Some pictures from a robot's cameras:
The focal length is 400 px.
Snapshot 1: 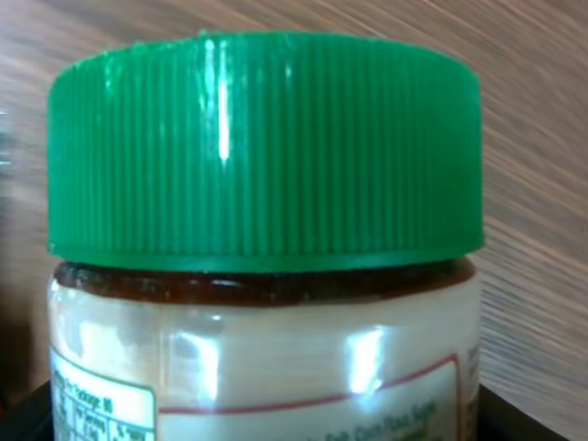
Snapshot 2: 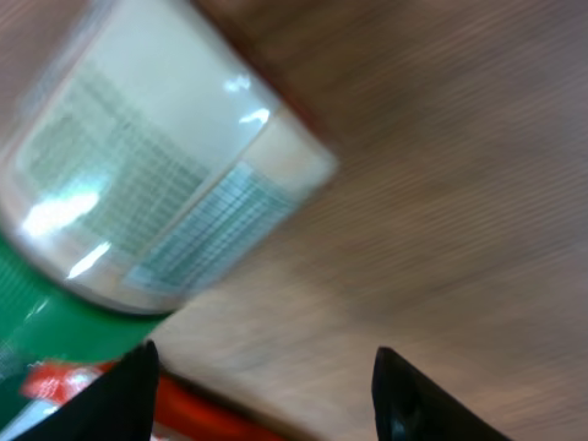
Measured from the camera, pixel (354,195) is 5.4 in away.
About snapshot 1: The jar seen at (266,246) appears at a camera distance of 1.9 in.
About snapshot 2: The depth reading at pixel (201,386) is 6.2 in.
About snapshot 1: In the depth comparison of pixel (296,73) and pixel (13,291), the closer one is pixel (296,73).
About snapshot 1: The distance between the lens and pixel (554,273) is 5.4 in.
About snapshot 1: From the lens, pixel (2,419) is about 2.2 in away.
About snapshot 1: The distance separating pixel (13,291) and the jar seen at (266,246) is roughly 3.0 in.
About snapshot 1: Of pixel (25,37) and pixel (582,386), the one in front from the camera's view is pixel (25,37).
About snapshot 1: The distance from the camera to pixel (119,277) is 2.1 in.
